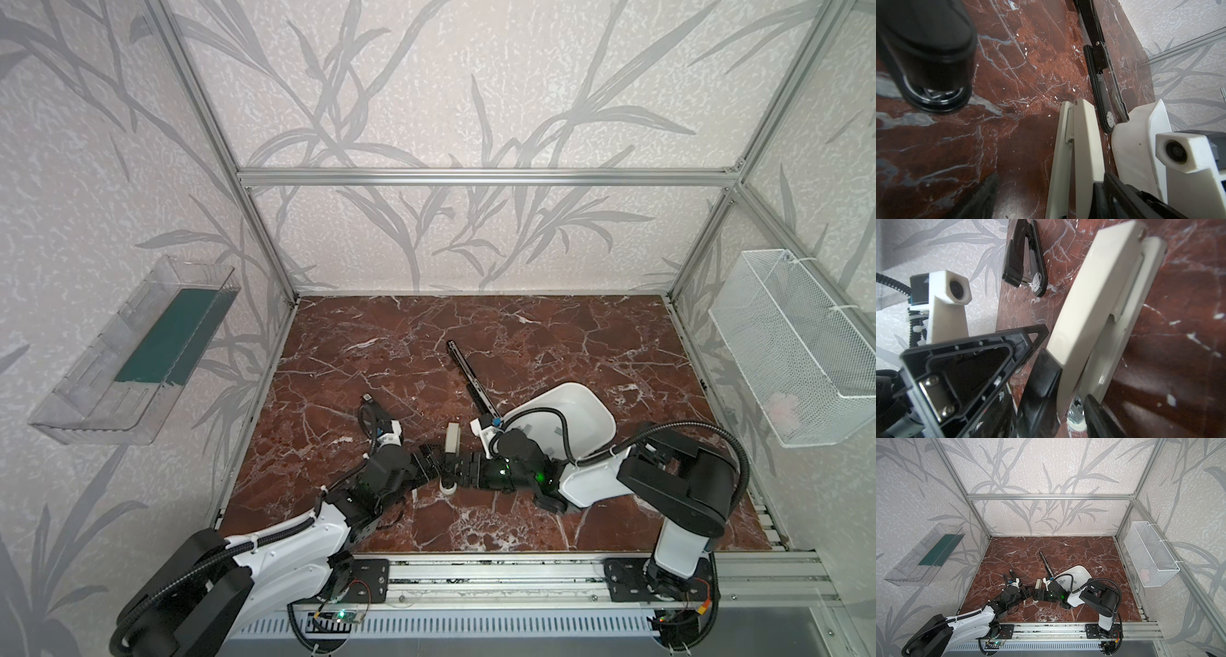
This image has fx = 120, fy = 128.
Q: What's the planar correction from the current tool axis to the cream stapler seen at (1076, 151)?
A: Right 1.0 inches and up 0.1 inches
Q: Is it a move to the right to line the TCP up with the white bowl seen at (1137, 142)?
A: Yes
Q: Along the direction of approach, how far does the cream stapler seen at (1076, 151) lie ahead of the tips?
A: About 1.0 inches
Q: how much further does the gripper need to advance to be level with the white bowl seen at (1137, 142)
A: About 3.5 inches
